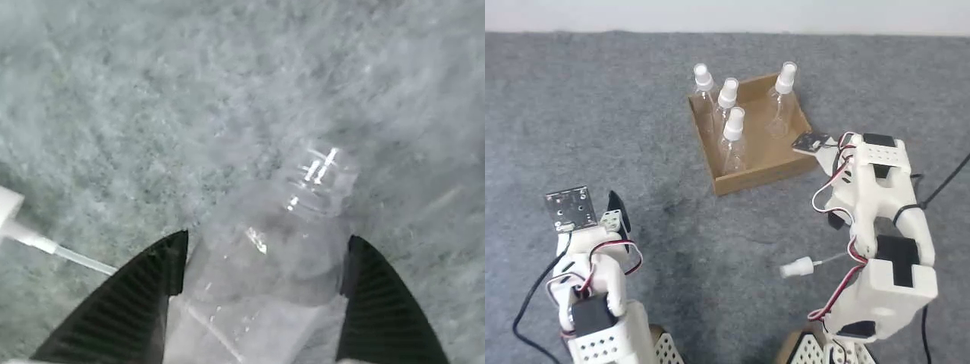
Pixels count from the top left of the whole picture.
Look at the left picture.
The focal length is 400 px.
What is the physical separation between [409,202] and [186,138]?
0.070m

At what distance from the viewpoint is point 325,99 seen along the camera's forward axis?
111mm

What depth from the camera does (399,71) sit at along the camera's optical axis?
0.105m

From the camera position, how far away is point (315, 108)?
11.2 cm

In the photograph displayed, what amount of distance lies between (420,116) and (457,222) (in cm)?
3.8

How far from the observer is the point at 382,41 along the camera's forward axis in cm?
10.2

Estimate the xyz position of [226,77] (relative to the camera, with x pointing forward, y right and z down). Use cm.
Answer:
(11.1, -0.4, -2.9)

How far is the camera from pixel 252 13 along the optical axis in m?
0.103

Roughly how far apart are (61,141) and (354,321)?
0.327ft

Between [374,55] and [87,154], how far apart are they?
9.0cm

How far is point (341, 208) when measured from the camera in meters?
0.124

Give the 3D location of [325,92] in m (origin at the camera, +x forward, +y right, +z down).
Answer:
(0.110, 0.023, -0.024)

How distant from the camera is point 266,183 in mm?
123

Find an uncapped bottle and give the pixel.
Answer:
(272, 251)

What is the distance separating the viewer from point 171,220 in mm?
136
